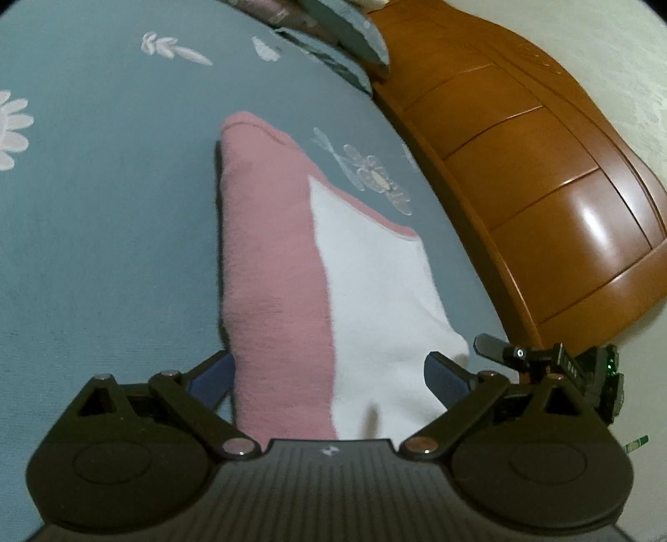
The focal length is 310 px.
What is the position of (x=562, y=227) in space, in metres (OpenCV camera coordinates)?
(0.551, -0.131, 0.577)

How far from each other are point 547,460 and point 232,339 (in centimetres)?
14.2

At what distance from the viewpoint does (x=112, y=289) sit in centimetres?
12.6

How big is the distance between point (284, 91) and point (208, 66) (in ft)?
0.501

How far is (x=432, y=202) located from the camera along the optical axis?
708 millimetres

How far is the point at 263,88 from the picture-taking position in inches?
14.94

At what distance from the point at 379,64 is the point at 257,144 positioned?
0.988 metres

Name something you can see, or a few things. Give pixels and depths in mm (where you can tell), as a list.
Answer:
- blue floral bedsheet [104,234]: 134 mm
- pink-and-white garment [292,267]

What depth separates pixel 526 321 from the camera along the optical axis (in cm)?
59.5

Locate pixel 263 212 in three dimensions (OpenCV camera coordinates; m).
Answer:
(-0.040, -0.042, 0.182)

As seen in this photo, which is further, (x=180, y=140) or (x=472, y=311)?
(x=472, y=311)

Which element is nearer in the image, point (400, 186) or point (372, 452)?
point (372, 452)

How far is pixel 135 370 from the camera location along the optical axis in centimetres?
11.7

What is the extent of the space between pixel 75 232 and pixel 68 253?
1.4 cm

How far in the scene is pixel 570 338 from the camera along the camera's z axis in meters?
0.526

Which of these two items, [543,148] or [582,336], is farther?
[543,148]

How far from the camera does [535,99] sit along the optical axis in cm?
65.7

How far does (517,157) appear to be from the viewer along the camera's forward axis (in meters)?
0.664
